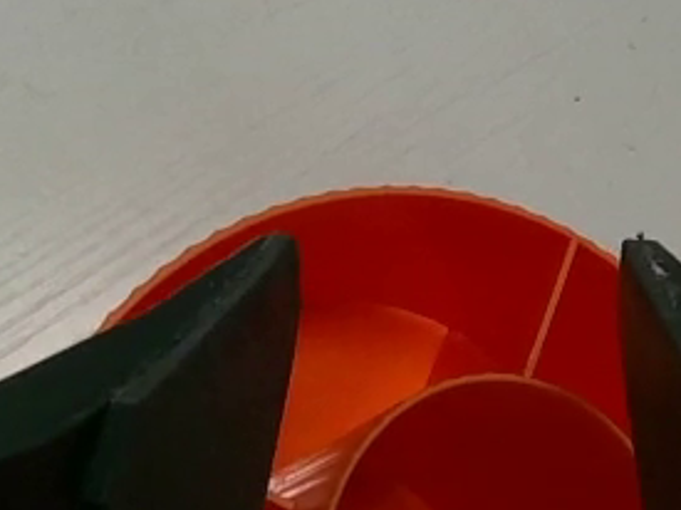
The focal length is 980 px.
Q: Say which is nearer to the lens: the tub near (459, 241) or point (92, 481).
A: Point (92, 481).
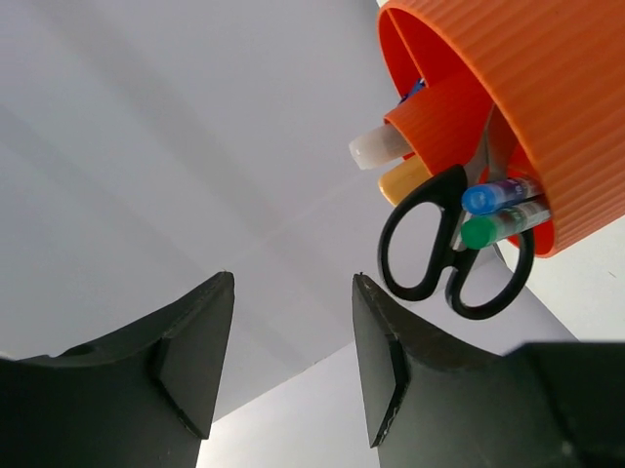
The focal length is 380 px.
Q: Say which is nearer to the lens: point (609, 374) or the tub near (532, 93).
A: Point (609, 374).
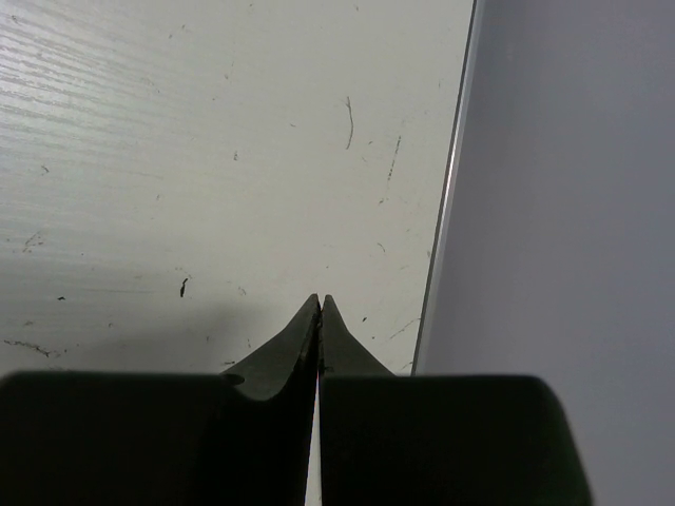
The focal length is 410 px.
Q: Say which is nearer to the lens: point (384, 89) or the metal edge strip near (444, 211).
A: Point (384, 89).
